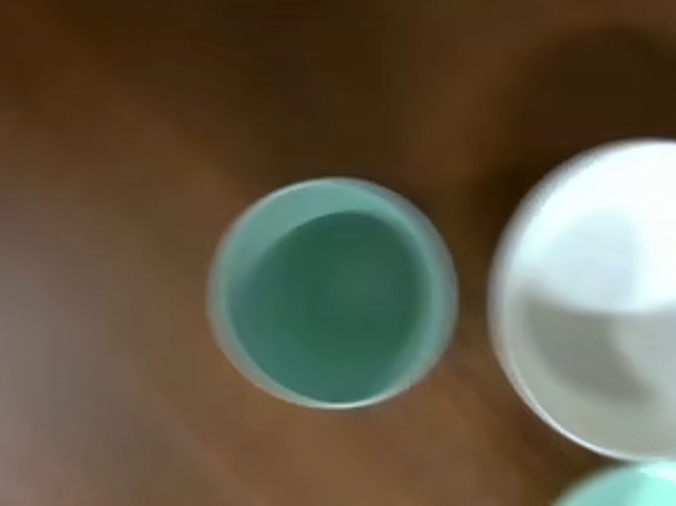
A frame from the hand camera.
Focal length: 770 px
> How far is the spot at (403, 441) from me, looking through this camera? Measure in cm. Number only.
33.3
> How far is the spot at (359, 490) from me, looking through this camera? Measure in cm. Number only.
33.6
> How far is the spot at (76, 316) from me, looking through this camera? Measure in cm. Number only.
35.5
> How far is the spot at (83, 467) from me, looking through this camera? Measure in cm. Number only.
35.5
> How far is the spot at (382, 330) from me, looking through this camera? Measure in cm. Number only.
33.4
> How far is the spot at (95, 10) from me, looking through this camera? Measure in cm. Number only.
35.3
